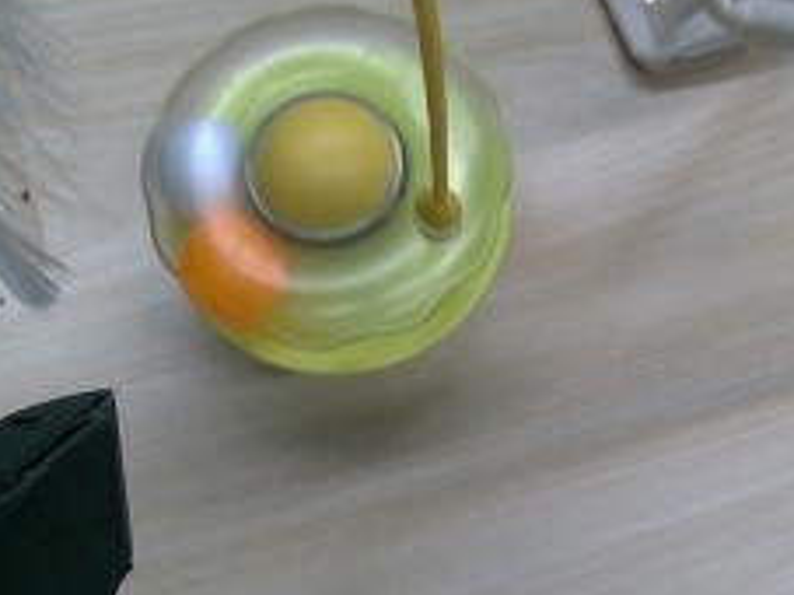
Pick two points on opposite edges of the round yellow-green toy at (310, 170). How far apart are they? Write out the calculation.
Real span ≈ 8.4 cm
Edges: (197, 72), (466, 307)
Apparent span = √((466 − 197)² + (307 − 72)²) = 357 px
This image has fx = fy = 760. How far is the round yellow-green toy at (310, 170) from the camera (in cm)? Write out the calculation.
Depth = focal length × real span / apparent span = 760 × 8.4 / 357 = 17.9 cm
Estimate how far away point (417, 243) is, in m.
0.175
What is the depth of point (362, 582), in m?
0.211
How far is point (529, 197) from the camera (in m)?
0.242
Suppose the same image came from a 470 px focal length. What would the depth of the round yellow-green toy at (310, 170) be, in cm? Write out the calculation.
Depth = focal length × real span / apparent span = 470 × 8.4 / 357 = 11.1 cm
